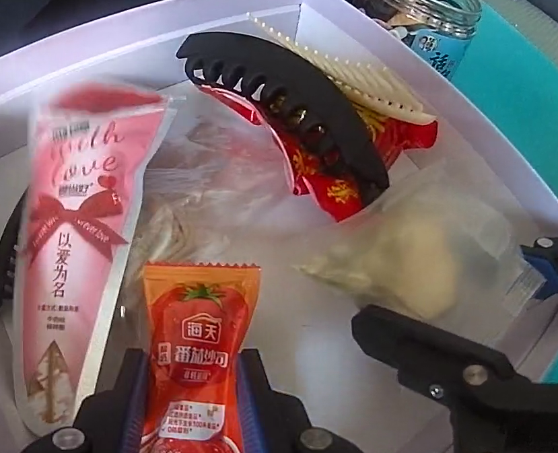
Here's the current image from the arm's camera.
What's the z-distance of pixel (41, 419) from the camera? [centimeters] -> Estimated at 11.3 centimetres.
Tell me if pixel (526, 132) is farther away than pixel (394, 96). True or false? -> true
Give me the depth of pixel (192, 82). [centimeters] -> Pixel (192, 82) sits about 24.8 centimetres away.
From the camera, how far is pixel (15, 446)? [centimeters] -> It's roughly 9.7 centimetres from the lens.
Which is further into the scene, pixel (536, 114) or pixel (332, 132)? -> Pixel (536, 114) sits farther back.
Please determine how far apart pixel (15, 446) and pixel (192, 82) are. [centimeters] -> That's roughly 22.3 centimetres.
